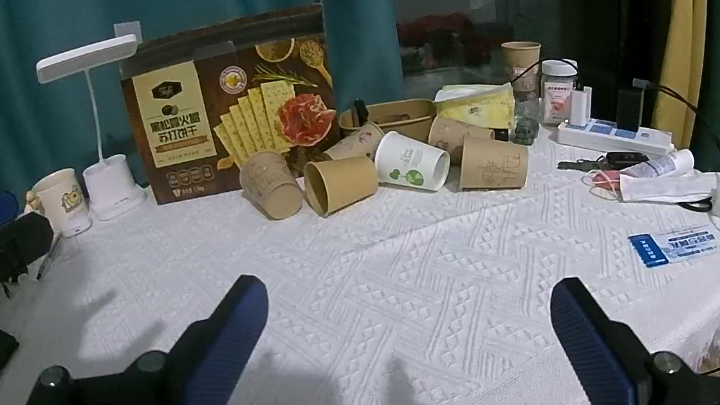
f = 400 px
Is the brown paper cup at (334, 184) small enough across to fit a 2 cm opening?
no
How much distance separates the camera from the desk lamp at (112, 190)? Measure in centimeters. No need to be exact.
about 55 cm
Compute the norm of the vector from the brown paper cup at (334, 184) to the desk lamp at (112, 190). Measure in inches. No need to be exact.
about 17 in
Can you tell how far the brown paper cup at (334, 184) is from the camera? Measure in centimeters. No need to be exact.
about 47 cm
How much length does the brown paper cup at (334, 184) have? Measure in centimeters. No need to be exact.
about 10 cm
